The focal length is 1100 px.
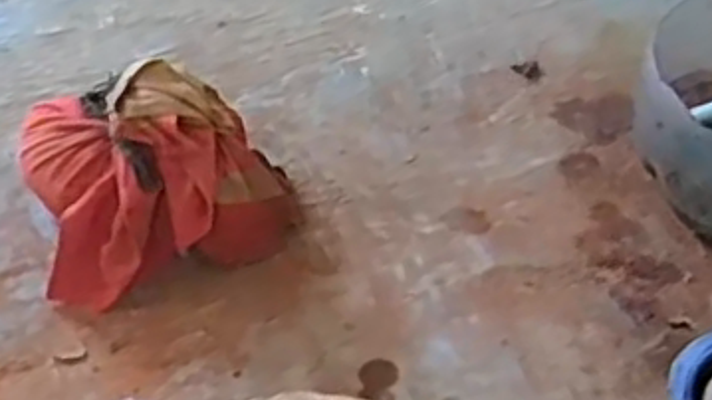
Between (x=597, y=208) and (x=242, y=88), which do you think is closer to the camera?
(x=597, y=208)

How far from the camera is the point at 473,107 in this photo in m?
1.000

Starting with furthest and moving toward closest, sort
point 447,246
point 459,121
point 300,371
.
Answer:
point 459,121 → point 447,246 → point 300,371

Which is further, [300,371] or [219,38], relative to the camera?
[219,38]

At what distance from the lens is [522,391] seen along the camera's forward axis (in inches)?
31.17

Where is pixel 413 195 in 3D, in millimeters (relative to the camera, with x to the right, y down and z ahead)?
(49, -4, 929)

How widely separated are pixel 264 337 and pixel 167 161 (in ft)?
0.498

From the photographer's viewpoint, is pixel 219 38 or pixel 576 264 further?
pixel 219 38

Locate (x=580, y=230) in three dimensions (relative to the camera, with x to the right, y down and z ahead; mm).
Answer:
(184, 25, 899)

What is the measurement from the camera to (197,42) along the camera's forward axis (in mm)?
1081

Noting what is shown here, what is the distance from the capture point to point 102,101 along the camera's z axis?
34.80 inches

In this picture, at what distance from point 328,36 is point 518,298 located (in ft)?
1.178

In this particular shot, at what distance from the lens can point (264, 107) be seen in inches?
39.51

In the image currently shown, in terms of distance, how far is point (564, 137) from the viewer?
0.988m

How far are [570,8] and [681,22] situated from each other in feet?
0.417

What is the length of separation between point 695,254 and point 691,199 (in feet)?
0.156

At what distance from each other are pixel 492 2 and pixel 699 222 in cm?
36.9

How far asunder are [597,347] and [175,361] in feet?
1.026

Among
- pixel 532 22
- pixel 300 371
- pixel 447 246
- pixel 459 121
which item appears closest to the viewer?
pixel 300 371

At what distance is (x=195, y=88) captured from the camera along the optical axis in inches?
34.20

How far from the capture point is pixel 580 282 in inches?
33.92

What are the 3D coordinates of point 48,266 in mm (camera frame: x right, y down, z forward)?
(-245, 53, 892)

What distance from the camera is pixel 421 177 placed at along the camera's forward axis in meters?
0.942
